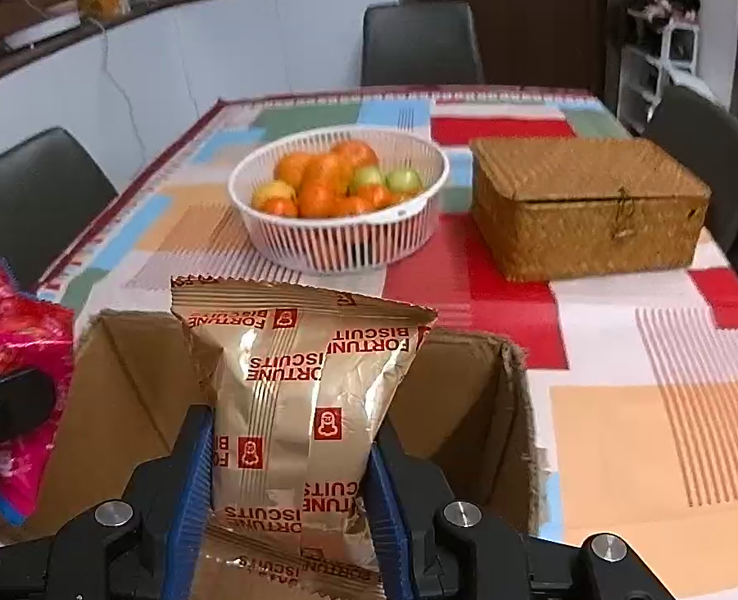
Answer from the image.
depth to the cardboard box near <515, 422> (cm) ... 21
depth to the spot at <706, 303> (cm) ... 44
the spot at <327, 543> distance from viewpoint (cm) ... 10
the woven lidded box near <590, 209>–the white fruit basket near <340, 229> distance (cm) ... 24
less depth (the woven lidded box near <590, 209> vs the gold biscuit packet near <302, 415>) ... gold biscuit packet
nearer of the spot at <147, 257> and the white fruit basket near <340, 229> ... white fruit basket near <340, 229>
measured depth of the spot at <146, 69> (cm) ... 149
